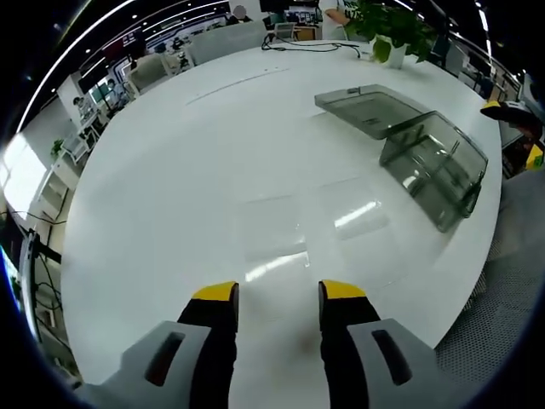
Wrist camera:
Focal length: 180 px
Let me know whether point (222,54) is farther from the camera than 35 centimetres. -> Yes.
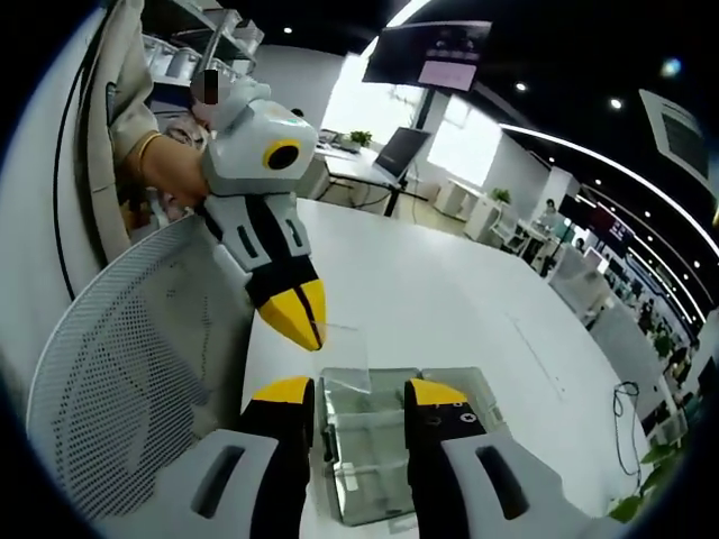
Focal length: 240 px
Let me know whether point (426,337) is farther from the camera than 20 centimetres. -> Yes.
